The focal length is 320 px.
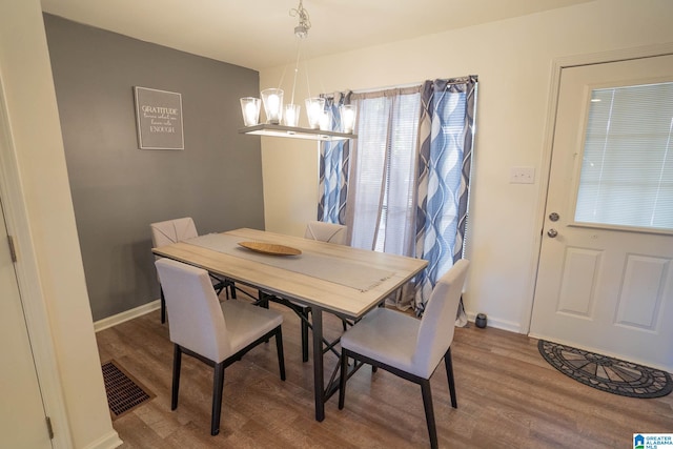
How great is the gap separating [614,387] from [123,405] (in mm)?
3067

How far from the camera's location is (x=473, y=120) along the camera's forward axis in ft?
8.59

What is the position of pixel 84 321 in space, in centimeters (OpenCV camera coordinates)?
(-119, 46, 150)

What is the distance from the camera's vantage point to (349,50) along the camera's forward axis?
3.13 meters

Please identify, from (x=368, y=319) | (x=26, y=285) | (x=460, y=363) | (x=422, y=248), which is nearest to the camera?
(x=26, y=285)

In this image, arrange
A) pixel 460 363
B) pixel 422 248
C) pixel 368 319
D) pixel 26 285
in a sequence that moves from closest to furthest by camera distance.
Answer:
1. pixel 26 285
2. pixel 368 319
3. pixel 460 363
4. pixel 422 248

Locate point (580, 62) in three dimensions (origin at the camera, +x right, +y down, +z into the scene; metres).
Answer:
(1.69, -1.12, 2.19)

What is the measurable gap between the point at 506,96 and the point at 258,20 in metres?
2.02

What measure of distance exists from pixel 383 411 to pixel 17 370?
1.77 m

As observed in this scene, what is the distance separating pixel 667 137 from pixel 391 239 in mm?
2051

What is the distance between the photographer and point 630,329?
7.45 feet

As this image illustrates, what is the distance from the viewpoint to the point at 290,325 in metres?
2.84

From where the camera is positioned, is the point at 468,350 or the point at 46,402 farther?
the point at 468,350

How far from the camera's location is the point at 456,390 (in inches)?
80.0

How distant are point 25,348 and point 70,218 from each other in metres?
0.57

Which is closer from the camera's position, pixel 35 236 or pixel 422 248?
pixel 35 236

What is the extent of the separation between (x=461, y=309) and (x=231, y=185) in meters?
2.81

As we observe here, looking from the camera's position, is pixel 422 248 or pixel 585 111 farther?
pixel 422 248

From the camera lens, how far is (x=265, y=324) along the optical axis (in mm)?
1910

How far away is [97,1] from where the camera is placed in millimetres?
2119

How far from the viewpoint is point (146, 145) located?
2.92 meters

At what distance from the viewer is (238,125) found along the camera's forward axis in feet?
12.2

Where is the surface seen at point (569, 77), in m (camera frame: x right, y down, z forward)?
(1.65, -1.05, 2.25)
